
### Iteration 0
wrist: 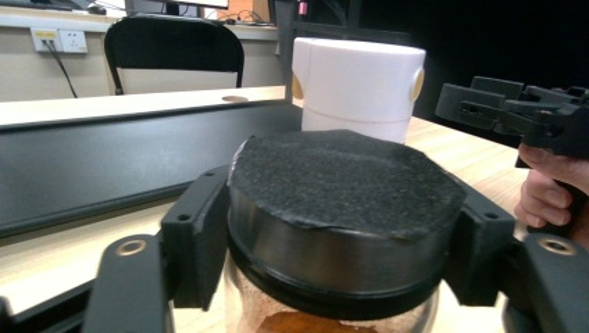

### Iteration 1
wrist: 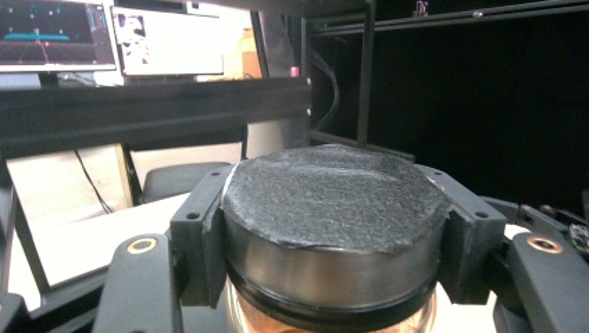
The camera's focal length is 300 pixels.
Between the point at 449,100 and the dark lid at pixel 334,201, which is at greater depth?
the point at 449,100
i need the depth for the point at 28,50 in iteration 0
1.177 m
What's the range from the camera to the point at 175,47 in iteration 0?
0.979 m
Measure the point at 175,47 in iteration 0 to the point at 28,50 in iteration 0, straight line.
0.689 m
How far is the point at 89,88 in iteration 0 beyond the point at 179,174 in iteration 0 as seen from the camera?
1.064 m
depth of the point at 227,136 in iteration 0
0.372 m
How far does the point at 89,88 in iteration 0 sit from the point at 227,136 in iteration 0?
1.317 m
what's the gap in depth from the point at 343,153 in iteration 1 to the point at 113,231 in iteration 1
0.350 m
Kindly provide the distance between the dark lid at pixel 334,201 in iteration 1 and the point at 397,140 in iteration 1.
1.471 m
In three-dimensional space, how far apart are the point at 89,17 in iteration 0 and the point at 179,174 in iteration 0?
1.390 m
